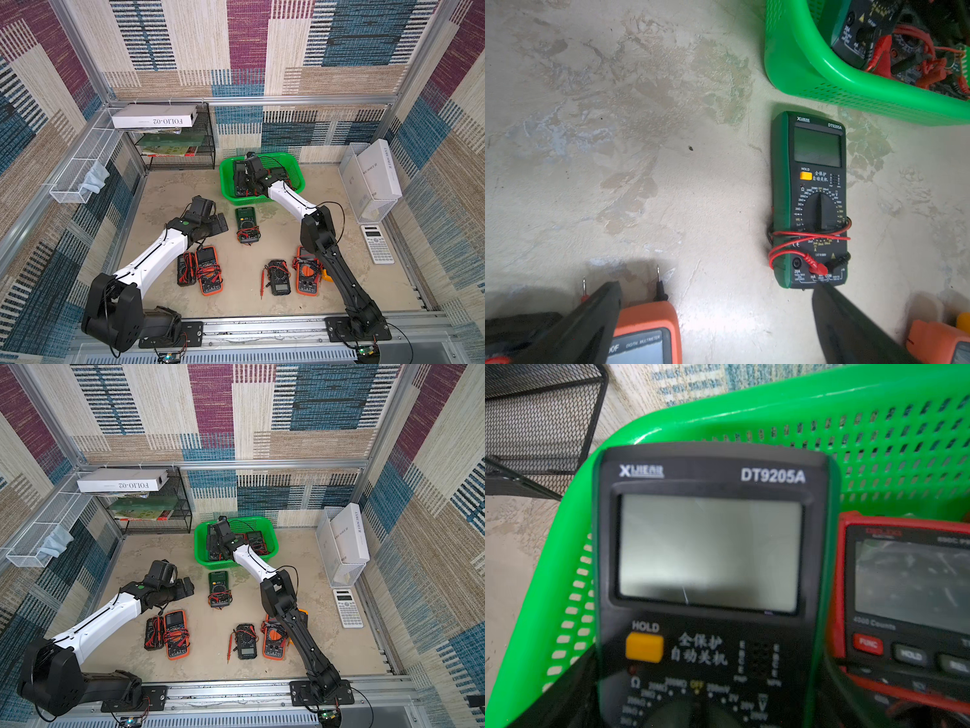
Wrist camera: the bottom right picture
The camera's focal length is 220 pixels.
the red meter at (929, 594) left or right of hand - right
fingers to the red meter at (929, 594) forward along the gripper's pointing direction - 0.8 inches
